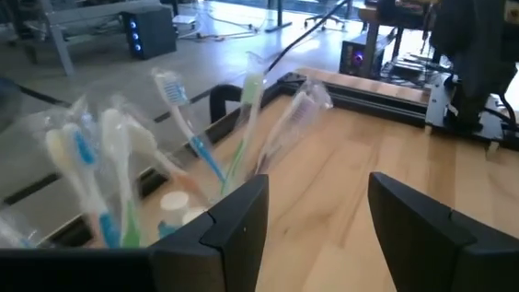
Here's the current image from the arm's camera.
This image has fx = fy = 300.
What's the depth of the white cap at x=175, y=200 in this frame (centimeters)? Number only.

24.5

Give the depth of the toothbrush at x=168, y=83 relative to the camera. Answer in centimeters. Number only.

25.6

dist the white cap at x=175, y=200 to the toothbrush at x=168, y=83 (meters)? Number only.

0.099

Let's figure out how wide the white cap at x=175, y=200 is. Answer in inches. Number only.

0.8

